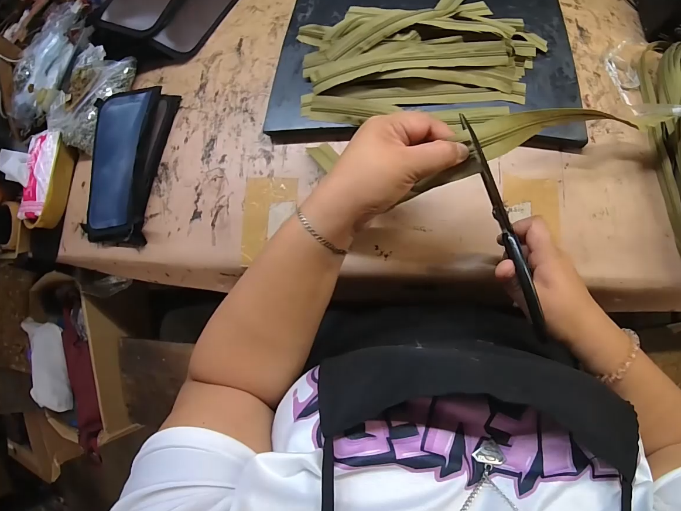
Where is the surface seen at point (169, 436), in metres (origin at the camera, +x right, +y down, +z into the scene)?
(-0.129, 0.122, 0.211)

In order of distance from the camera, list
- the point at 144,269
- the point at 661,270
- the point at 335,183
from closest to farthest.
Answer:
the point at 335,183 < the point at 661,270 < the point at 144,269

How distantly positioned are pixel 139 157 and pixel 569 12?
0.701 m

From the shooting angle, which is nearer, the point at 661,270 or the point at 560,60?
the point at 661,270

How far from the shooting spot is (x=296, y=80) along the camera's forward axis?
16.96 inches

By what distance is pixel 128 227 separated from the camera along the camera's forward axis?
45.6 centimetres

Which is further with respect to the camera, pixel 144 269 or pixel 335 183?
pixel 144 269

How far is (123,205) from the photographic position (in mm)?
460

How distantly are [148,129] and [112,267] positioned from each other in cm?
22.0

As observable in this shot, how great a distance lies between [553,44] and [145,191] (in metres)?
0.610

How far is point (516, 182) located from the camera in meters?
0.383

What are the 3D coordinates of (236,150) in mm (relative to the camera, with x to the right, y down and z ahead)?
(-147, -139, 464)

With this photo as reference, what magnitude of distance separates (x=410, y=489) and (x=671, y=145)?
19.82 inches

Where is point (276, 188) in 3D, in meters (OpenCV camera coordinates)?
(-0.083, -0.082, 0.446)

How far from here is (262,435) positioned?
0.823ft

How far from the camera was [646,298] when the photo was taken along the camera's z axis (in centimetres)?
34.1

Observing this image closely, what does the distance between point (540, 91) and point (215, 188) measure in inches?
17.35

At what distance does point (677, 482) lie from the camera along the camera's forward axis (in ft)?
0.445

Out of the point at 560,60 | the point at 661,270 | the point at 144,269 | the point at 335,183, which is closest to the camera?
the point at 335,183

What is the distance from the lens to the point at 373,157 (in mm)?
258

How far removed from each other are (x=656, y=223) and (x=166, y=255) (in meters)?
0.672

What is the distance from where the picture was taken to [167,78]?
0.518 meters
